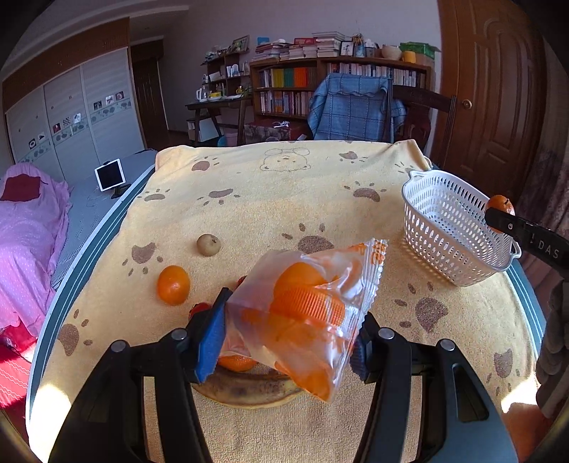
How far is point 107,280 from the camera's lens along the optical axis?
21.7 centimetres

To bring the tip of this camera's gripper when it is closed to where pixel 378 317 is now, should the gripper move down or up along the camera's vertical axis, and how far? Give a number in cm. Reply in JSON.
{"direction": "down", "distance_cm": 4.6}

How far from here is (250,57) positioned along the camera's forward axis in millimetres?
1803

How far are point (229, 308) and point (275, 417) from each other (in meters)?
0.111

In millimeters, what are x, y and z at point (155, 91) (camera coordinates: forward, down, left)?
(3796, -3461, 3063)

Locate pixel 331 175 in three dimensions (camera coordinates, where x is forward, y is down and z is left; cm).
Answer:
(38.0, -10.8, -8.8)

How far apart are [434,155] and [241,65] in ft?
7.260

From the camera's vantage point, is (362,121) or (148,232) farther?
(362,121)

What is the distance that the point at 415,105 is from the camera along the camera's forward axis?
34.58 inches

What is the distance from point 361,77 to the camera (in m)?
1.003

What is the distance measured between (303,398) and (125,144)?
3848 millimetres

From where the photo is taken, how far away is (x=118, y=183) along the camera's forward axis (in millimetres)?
1093

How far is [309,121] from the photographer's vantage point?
1.349 m

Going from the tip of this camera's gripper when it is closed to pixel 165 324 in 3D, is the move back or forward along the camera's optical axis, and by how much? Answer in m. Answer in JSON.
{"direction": "forward", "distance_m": 0.056}

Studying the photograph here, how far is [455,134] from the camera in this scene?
1.017 metres

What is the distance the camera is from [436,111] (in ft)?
3.378

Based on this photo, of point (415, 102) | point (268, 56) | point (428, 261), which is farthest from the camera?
point (268, 56)

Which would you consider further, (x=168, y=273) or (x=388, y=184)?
(x=388, y=184)

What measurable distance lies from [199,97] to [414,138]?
2.279 meters

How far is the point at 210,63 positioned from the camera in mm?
2110

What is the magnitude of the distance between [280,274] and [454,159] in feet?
5.448

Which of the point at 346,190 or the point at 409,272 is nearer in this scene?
the point at 409,272

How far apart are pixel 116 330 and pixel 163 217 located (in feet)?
0.626

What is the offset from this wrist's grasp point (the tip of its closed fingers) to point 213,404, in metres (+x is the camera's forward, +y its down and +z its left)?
(0.001, 0.103, 0.056)

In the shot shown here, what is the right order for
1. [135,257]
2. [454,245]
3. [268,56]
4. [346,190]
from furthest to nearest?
[268,56], [346,190], [135,257], [454,245]

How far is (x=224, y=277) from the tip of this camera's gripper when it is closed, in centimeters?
12.1

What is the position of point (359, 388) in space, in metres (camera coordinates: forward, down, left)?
(0.139, 0.126, -0.063)
